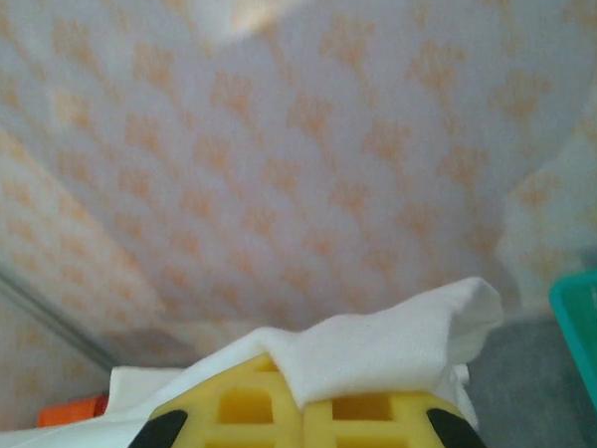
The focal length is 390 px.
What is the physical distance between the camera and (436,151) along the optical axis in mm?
451

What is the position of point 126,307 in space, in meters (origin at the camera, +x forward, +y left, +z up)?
(0.789, 0.347, -0.168)

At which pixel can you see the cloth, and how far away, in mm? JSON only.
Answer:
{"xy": [379, 346], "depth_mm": 77}

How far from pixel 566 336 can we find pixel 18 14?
71.4cm

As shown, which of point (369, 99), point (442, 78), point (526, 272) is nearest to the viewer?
point (442, 78)

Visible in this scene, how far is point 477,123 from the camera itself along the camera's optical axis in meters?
0.42

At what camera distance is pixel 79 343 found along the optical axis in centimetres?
88.0

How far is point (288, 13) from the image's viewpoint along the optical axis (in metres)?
0.39

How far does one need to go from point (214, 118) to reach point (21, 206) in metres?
0.41

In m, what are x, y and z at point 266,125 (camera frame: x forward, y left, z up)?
(0.470, 0.039, 0.119)

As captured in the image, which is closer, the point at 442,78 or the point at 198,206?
the point at 442,78

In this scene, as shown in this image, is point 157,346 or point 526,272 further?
point 157,346

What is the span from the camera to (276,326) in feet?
2.40

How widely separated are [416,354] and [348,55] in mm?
384

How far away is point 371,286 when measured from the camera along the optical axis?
24.26 inches

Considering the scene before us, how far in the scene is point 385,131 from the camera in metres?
0.45

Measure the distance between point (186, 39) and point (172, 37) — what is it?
0.02m

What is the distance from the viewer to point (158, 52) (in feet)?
1.43
